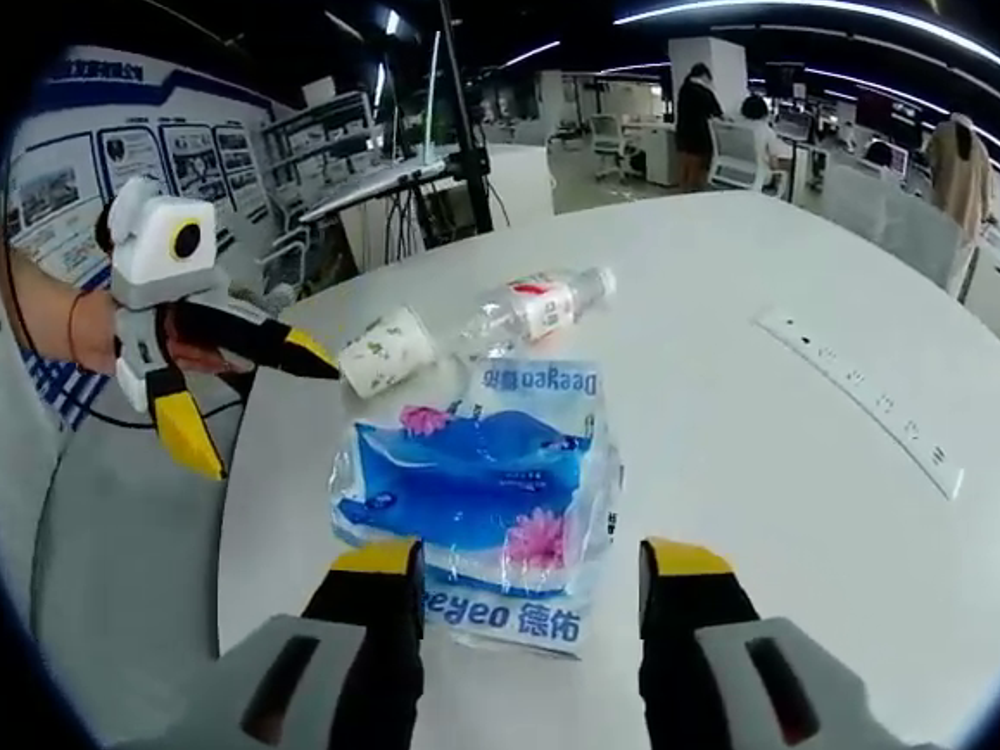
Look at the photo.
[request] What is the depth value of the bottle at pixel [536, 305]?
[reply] about 32.2 cm
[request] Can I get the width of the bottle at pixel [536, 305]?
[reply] about 5.6 cm
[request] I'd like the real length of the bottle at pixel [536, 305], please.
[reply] about 18.6 cm
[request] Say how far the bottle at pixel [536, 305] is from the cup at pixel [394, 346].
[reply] about 13.1 cm
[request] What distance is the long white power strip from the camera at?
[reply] about 29.8 cm
